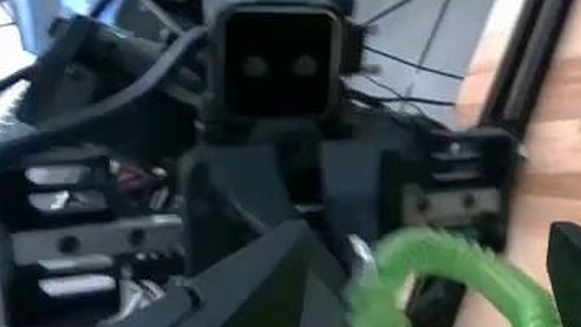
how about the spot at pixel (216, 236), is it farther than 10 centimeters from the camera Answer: Yep.
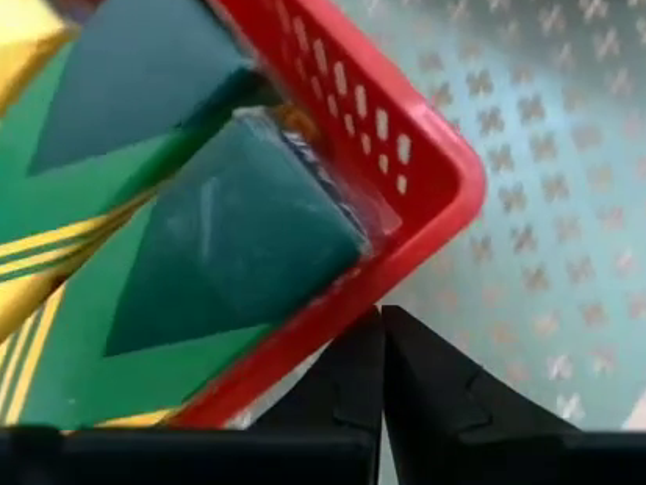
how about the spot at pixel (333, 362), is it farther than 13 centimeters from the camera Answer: Nope.
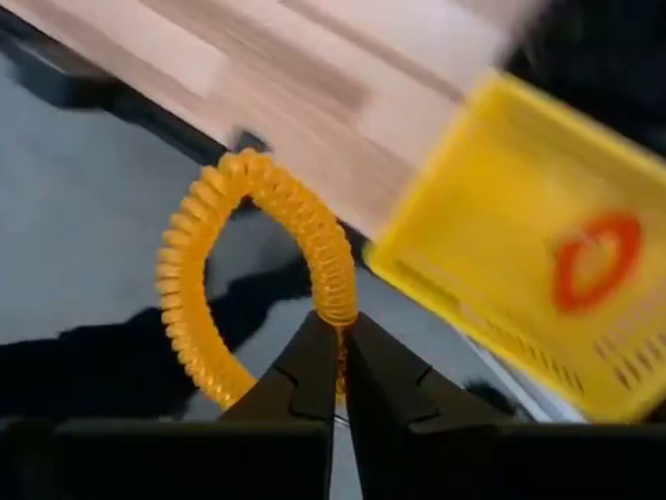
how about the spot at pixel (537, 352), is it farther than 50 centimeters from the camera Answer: Nope.
